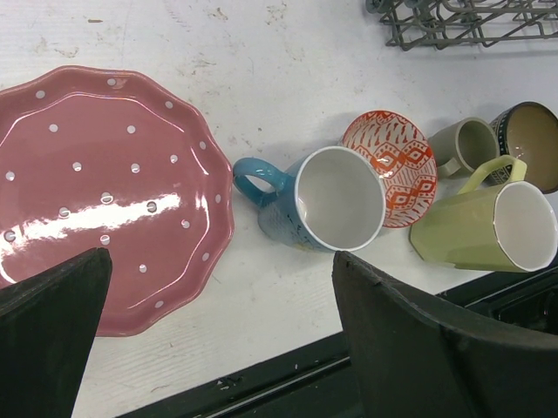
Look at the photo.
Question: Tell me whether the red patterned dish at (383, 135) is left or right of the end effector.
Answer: Right.

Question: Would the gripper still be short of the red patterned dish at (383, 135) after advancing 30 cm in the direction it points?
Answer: No.

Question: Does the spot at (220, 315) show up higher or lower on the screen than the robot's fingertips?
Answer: Lower.

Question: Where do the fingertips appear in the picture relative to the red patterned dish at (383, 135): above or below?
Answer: Below.

